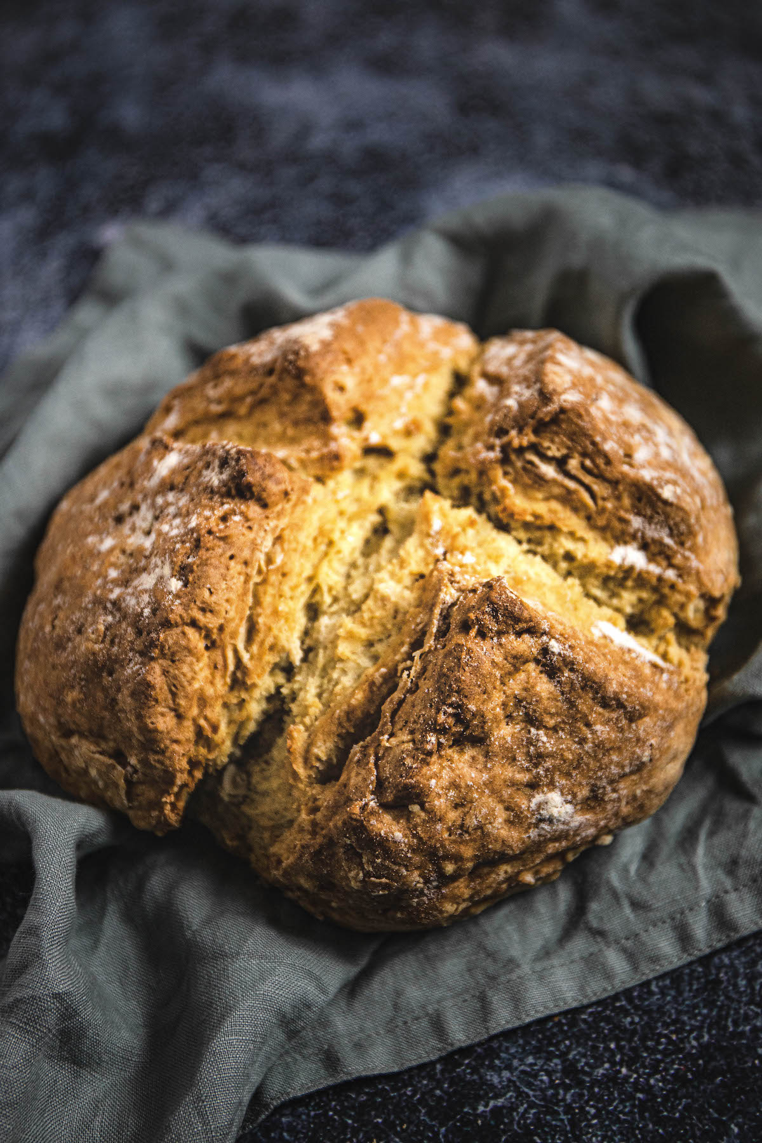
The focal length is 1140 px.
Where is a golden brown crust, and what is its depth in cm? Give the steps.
Position in the image: (383, 614)
Edge pixels: (17, 671), (731, 557)
Apparent size = sqrt((731 - 17)**2 + (671 - 557)**2) = 723 px
Real size ~ 19.5 cm
Distance = focal length * real size / apparent size = 1140 * 19.5 / 723 = 30.7 cm
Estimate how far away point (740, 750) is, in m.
0.342
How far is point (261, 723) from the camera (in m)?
0.311
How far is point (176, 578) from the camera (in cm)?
29.6
